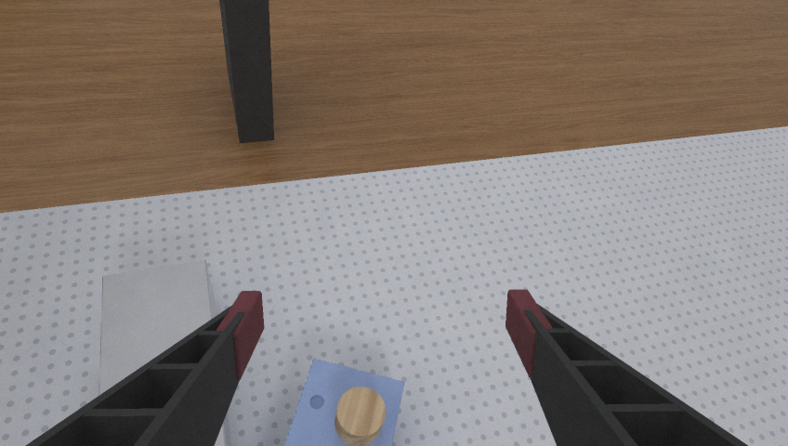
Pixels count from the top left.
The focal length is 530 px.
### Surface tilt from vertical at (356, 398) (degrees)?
90

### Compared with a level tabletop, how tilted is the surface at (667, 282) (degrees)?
0

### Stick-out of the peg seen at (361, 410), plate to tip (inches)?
0.8

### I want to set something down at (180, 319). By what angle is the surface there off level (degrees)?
0

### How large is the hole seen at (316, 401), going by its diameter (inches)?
0.4

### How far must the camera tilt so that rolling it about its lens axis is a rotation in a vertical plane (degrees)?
50

